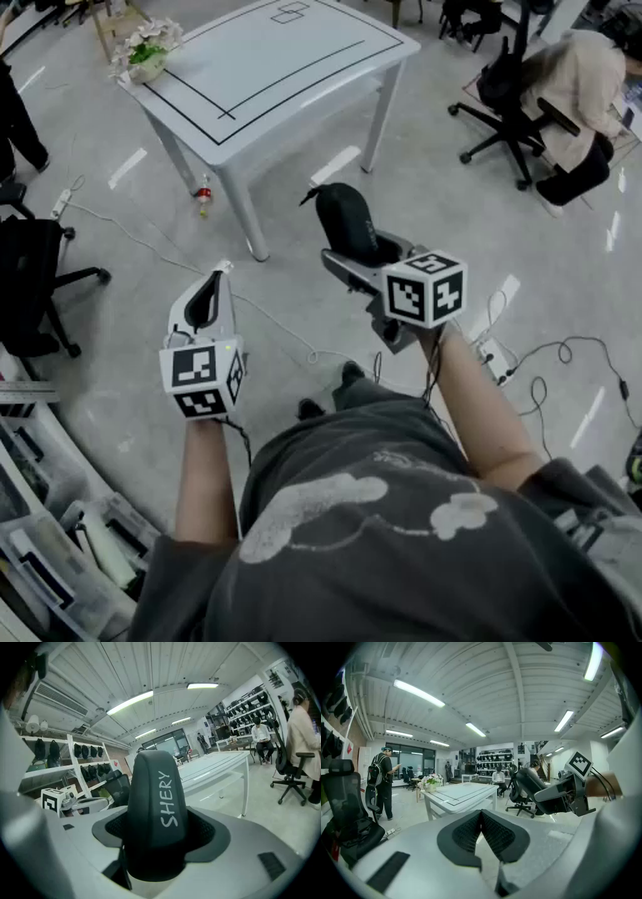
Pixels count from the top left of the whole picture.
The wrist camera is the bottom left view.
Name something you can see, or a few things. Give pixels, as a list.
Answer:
- black oval case (156, 813)

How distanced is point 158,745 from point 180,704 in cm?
278.6

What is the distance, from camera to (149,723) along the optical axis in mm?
3468

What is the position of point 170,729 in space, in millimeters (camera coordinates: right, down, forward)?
(708, -2600, 4714)

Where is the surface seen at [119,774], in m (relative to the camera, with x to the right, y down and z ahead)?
(-0.851, 0.115, 1.492)

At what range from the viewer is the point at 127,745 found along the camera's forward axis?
4.277 metres

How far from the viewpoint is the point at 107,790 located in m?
1.298

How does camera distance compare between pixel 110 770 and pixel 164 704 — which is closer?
pixel 110 770

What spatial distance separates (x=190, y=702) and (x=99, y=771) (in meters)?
4.332

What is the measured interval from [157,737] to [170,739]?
91.9 cm

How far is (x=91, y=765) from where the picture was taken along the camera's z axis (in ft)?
3.656

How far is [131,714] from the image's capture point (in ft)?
7.472

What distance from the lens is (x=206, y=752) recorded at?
177.79 inches

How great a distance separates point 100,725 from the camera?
1961mm

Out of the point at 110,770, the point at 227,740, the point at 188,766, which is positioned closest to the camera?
the point at 188,766

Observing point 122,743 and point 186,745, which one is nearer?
point 122,743

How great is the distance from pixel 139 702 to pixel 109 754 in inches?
91.52

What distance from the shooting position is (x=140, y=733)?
13.712 feet
